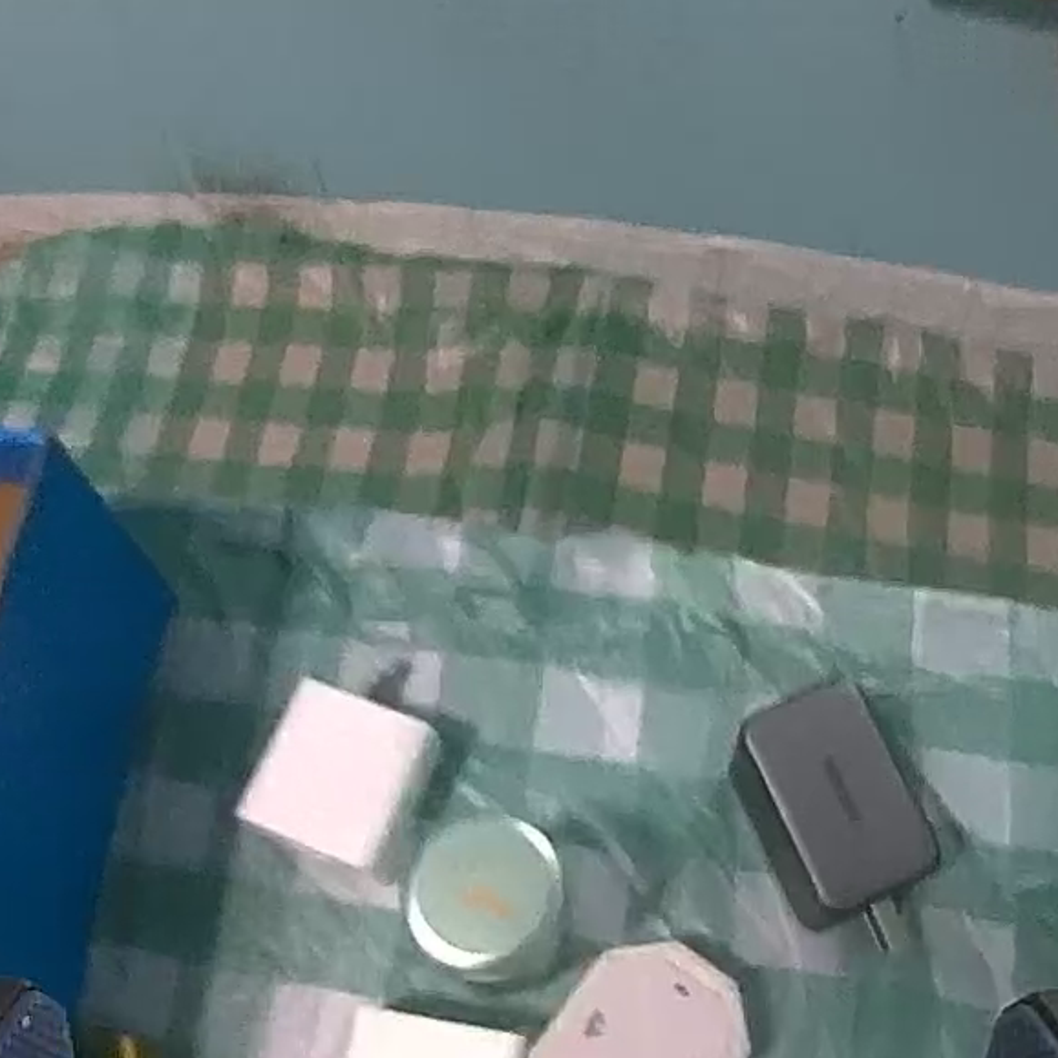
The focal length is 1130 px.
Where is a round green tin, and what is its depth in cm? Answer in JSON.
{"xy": [488, 901], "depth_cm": 29.4}
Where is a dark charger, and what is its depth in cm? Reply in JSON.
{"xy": [835, 801], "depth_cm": 32.1}
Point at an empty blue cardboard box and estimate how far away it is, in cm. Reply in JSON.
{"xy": [59, 673], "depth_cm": 33.2}
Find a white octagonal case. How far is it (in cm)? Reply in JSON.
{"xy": [638, 1051], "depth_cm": 31.6}
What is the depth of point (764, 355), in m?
0.80
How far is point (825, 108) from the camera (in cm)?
65.5
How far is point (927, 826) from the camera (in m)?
0.32
